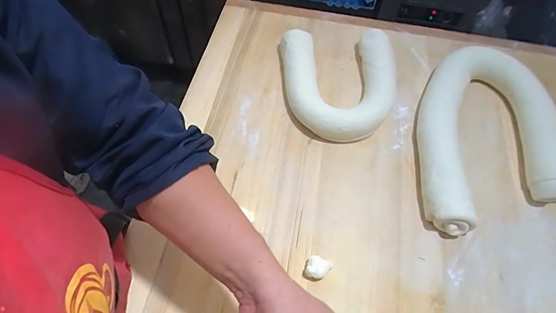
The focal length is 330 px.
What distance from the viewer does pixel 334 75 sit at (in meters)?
0.676

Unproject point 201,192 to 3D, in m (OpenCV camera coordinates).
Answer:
(-0.072, 0.033, 0.314)

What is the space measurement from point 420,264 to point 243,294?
0.293m

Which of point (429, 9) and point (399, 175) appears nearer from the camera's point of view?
point (399, 175)

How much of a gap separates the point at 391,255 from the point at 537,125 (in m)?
0.329

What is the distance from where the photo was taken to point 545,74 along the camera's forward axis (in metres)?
0.669

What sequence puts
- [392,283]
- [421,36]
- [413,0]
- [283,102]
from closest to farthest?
1. [392,283]
2. [283,102]
3. [421,36]
4. [413,0]

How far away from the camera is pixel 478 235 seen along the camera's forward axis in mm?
493

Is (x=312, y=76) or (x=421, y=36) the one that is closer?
(x=312, y=76)

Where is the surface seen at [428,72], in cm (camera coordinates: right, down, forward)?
(30.1, -16.8, 66.9)

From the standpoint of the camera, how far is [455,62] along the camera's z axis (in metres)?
0.625

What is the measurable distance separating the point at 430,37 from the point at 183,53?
1.045 m

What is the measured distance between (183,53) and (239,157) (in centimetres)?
104.4

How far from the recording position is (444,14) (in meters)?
1.095

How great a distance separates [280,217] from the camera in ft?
1.653

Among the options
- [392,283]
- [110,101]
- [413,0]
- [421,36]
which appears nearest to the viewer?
[110,101]

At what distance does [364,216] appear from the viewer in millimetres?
509

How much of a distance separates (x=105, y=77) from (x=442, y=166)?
47.0 centimetres

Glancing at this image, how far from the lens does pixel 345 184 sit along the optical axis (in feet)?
1.758

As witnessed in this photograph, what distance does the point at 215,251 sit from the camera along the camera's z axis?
0.994ft

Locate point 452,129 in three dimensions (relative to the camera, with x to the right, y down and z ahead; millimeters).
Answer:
(293, -45, 562)

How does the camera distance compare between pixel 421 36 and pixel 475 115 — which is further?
pixel 421 36

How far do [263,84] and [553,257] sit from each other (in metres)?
0.538
